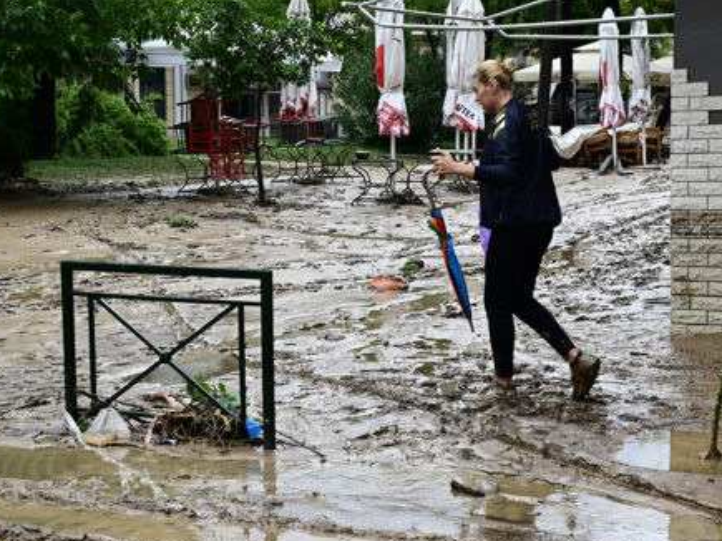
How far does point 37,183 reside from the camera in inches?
773

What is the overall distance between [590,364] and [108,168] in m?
19.3

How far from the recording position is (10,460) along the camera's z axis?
5271 millimetres

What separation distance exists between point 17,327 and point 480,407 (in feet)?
15.1

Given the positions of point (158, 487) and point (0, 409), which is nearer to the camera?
point (158, 487)

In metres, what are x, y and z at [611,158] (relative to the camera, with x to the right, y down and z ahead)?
(5.48, -2.45, 22.65)

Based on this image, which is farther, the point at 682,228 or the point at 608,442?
the point at 682,228

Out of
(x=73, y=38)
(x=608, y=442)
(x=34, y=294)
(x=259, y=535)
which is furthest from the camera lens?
(x=73, y=38)

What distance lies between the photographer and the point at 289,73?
1762 centimetres

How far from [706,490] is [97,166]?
2094 cm

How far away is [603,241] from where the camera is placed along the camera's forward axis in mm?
13451

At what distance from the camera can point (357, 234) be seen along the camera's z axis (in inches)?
593

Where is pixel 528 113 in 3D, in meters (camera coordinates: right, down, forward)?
(0.98, -0.92, 6.07)

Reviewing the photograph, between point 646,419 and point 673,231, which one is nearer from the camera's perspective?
point 646,419

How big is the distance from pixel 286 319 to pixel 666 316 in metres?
3.23

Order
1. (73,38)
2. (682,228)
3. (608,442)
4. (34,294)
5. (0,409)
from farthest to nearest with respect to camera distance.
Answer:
(73,38) > (34,294) > (682,228) > (0,409) > (608,442)

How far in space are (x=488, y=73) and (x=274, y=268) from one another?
21.2 feet

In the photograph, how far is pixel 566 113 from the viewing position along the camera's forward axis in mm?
28466

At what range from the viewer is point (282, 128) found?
3822 centimetres

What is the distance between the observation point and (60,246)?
13.3 metres

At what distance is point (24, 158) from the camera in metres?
18.3

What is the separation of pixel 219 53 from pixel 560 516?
556 inches

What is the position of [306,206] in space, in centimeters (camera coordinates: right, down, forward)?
(-96, -111, 1798)
